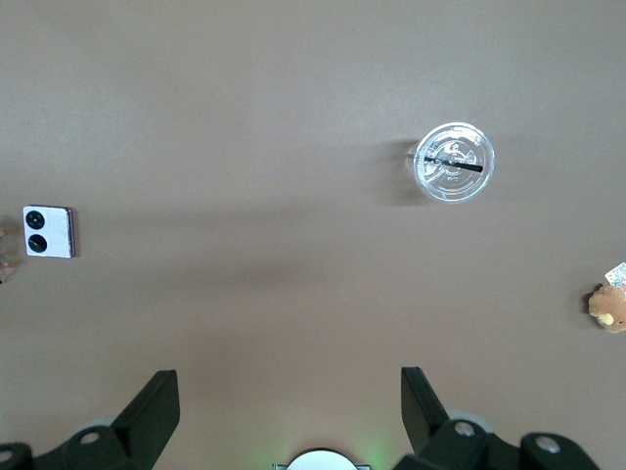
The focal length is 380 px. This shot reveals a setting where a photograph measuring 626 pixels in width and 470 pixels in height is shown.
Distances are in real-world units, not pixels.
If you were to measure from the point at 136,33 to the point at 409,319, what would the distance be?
63.1cm

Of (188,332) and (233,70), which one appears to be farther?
(188,332)

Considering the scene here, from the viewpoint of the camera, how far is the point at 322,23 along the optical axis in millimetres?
559

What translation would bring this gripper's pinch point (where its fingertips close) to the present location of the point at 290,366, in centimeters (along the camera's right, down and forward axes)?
(-3.3, 17.3, 51.4)

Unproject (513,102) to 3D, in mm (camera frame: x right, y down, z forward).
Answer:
(301, -204, 571)

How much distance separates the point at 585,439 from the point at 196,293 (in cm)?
75.4

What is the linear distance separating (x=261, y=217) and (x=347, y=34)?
1.012 feet

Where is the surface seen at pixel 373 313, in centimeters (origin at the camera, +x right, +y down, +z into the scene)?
(9.9, 13.3, 65.1)

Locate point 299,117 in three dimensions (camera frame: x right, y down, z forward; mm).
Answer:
(-24, -185, 587)

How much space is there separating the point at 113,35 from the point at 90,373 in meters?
0.584

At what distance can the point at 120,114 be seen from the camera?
0.595m

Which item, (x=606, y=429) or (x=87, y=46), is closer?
(x=87, y=46)

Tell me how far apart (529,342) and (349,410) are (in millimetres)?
341

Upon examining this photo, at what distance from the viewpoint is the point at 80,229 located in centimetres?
63.6

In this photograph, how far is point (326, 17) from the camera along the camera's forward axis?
0.557 meters

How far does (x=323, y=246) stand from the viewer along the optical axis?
2.065ft

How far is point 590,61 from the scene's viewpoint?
1.821 ft

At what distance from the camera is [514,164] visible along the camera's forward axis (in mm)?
590

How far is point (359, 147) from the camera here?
1.948ft

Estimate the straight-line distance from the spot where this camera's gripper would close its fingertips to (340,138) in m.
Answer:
0.481

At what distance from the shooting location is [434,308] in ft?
2.119

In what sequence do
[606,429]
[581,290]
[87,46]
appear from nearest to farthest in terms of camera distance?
[87,46] → [581,290] → [606,429]

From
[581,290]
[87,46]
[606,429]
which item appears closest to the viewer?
[87,46]

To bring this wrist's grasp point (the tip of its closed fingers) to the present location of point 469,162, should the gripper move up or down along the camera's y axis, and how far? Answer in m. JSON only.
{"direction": "up", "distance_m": 0.150}

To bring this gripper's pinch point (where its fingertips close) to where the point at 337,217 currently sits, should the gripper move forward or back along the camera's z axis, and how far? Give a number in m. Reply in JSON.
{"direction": "forward", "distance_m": 0.455}

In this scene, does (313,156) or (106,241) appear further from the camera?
(106,241)

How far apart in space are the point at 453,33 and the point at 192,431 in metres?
0.816
